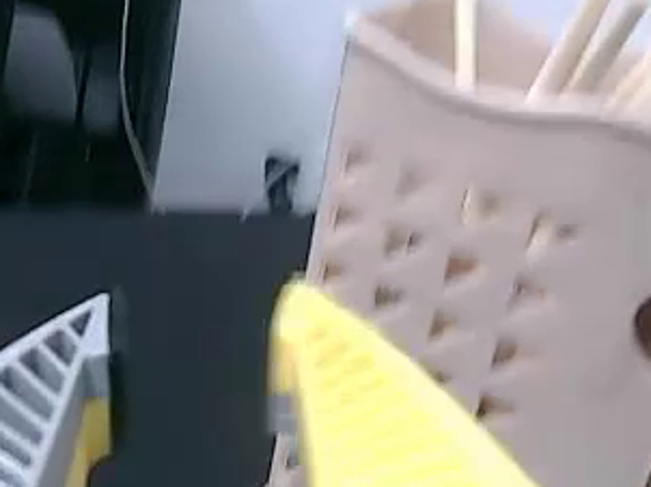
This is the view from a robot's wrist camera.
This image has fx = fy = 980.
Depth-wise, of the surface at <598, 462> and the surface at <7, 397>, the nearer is the surface at <7, 397>.
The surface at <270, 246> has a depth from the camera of 0.475 m.
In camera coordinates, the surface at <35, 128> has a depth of 0.827 m.
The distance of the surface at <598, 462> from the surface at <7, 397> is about 0.173 m.
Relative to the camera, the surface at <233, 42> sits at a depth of 1.715 m.
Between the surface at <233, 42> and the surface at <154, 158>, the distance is 0.257 m.
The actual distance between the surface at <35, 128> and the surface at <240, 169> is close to 1.001 m.
